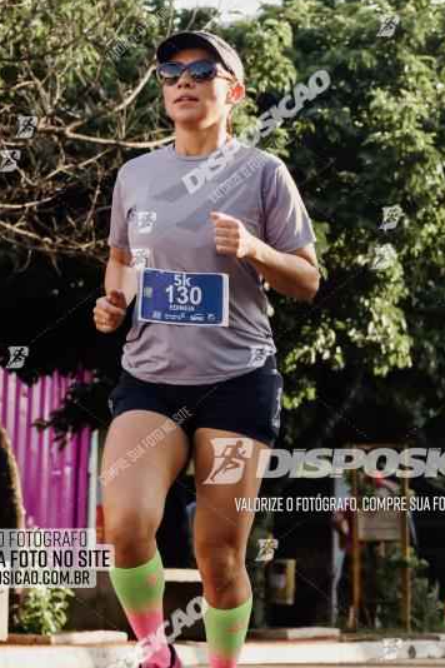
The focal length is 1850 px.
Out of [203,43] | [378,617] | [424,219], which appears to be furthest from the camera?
[378,617]

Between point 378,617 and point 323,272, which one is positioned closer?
point 323,272

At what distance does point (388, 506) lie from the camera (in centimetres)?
2290

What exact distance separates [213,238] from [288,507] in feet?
65.5

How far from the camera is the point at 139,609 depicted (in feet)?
18.1

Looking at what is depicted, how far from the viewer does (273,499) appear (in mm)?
17618

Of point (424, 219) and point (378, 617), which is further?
point (378, 617)

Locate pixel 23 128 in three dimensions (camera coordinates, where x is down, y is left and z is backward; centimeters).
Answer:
(-149, 145, -1342)

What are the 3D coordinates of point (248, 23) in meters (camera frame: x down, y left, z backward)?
(-3.11, -0.26, -18.51)

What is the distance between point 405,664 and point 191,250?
12.1 meters

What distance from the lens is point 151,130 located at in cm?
1525

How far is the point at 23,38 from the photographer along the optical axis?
14.7 metres

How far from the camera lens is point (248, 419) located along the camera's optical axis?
5343mm

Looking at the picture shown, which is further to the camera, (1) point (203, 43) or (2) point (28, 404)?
(2) point (28, 404)

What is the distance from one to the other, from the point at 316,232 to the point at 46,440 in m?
6.12

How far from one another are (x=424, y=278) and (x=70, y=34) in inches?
328

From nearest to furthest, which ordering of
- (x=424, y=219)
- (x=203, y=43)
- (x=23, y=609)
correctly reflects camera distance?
1. (x=203, y=43)
2. (x=23, y=609)
3. (x=424, y=219)

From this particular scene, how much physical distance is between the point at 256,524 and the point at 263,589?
2.40 ft

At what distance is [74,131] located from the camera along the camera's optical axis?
15.2 m

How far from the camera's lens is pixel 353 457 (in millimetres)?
22818

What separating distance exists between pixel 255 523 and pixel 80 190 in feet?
20.8

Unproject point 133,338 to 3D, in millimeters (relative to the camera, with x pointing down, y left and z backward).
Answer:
(13, 268, -5546)

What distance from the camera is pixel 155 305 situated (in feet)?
17.7
